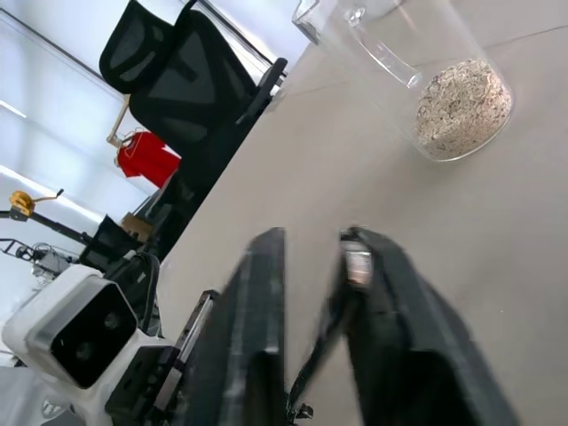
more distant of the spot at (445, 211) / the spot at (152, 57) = the spot at (152, 57)
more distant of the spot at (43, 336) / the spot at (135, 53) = the spot at (135, 53)
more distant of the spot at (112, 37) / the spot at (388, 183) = the spot at (112, 37)
